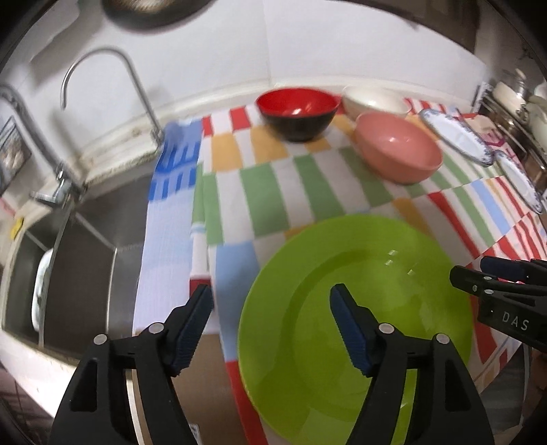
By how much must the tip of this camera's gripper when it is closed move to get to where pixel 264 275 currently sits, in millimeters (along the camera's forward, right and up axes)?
(39, -5, 0)

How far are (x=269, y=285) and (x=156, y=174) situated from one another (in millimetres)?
259

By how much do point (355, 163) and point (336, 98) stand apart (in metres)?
0.107

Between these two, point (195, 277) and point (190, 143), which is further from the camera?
point (190, 143)

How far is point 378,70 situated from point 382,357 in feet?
1.769

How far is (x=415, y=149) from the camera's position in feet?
0.781

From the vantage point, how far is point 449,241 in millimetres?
183

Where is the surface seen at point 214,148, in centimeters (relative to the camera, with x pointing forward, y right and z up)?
(30.5, -8.9, 13.3)

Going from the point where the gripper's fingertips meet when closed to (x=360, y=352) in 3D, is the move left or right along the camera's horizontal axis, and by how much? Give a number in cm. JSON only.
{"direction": "right", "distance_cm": 3.5}

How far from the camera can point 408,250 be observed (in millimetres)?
172

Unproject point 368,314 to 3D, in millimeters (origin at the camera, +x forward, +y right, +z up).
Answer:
(80, 43, -36)

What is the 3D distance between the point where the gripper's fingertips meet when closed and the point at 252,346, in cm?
5.3

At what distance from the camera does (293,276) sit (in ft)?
0.562

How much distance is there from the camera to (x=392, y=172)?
207 mm

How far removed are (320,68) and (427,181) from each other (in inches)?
12.13

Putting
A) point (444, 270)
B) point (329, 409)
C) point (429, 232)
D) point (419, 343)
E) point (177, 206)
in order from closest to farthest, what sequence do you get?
1. point (419, 343)
2. point (329, 409)
3. point (444, 270)
4. point (429, 232)
5. point (177, 206)

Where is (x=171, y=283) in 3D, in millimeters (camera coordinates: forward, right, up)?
(197, -104, -54)

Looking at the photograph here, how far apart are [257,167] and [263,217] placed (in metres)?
0.086

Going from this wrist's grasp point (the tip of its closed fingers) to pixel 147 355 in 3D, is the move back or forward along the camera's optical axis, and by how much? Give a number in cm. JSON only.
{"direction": "back", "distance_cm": 7.6}

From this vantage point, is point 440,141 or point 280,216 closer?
point 280,216

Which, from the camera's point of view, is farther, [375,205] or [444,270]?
[375,205]

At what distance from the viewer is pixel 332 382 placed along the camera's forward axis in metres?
0.130

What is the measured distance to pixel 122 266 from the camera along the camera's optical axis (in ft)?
1.478

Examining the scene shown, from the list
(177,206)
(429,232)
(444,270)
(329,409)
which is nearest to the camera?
(329,409)

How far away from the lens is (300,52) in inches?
11.71

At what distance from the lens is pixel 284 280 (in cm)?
16.9

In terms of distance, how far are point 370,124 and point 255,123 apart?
19.8 centimetres
